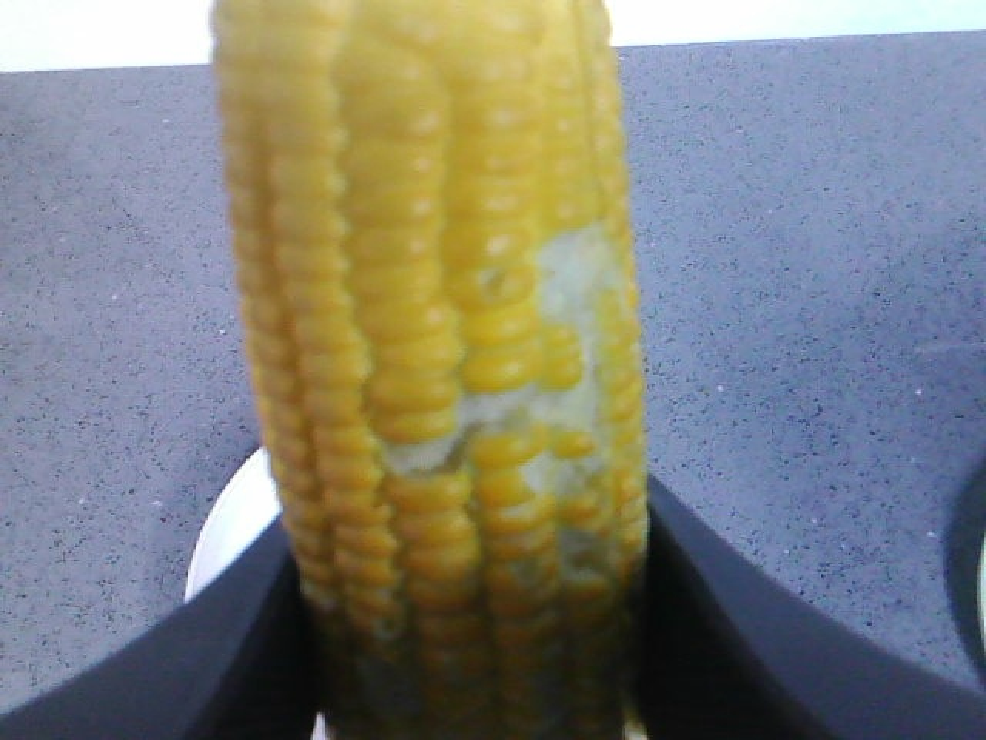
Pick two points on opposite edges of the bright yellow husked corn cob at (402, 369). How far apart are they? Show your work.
Actual span ≈ 4.6 cm
Endpoints: (253, 382), (638, 350)
Span in the image = √((638 - 253)² + (382 - 350)²) = 386 px
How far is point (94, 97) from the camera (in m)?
0.526
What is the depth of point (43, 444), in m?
0.423
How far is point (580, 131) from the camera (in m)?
0.079
